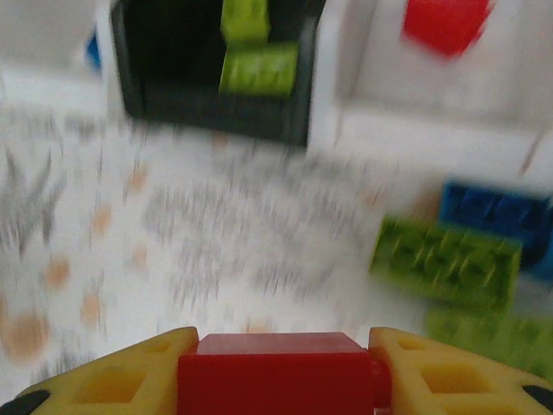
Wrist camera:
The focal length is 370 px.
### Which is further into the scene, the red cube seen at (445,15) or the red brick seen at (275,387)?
The red cube

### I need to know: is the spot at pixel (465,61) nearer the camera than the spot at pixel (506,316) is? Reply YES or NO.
NO

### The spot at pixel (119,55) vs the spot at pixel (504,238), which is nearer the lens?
The spot at pixel (504,238)

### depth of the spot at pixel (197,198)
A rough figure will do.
9 inches

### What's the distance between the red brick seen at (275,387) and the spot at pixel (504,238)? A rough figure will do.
6 inches

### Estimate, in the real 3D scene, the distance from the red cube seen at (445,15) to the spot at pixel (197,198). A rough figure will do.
7 inches

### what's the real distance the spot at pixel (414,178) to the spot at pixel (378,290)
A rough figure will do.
3 inches

